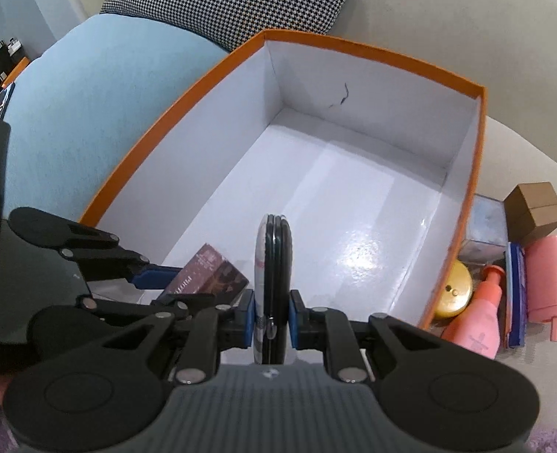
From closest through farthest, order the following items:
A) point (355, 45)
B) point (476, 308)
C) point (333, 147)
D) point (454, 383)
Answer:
1. point (454, 383)
2. point (476, 308)
3. point (355, 45)
4. point (333, 147)

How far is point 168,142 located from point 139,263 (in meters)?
0.101

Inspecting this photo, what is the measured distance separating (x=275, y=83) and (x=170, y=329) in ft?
0.900

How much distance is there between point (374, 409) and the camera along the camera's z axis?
1.73 inches

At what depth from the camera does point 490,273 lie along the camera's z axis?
17.4cm

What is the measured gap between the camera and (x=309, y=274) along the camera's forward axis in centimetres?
21.9

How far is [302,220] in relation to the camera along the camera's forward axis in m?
0.241

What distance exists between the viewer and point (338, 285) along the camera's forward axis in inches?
8.30

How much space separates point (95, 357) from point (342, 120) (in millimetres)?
294

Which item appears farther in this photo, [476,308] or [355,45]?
[355,45]

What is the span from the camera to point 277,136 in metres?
0.287

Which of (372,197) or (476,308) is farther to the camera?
(372,197)

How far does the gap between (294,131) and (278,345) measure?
229 millimetres

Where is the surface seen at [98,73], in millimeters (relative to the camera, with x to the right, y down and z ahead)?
(-250, -220, 283)

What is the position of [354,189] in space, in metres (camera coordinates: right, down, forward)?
(0.069, -0.034, 0.243)

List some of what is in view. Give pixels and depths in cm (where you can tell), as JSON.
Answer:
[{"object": "pink container", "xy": [549, 281]}, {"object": "gold round tin", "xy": [455, 290], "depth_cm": 17.6}, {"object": "brown cube box", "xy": [536, 212]}, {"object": "pink bottle", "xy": [479, 314], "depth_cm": 15.1}, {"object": "silvery box", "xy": [487, 222], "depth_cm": 16.8}, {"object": "light blue cushion", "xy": [92, 104], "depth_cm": 26.3}]

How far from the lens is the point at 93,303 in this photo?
0.355 feet

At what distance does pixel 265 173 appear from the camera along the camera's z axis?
0.882 feet
